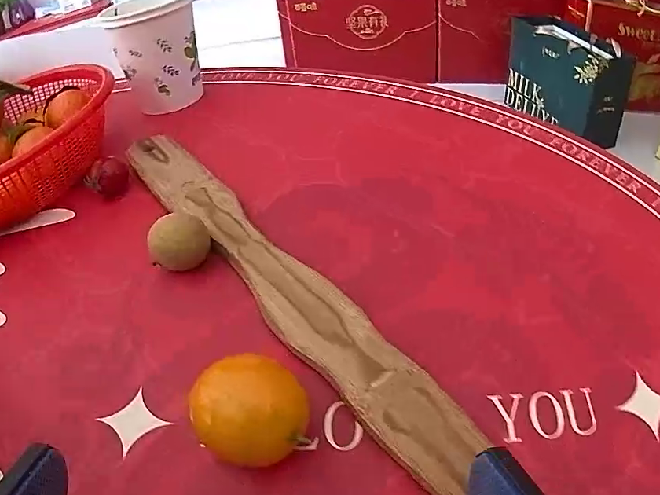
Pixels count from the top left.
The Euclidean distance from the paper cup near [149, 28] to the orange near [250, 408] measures 27.0 cm.
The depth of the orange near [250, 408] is 13.4 cm.
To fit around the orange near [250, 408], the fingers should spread 3.5 cm.
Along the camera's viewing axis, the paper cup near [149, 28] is 27.9 cm out.
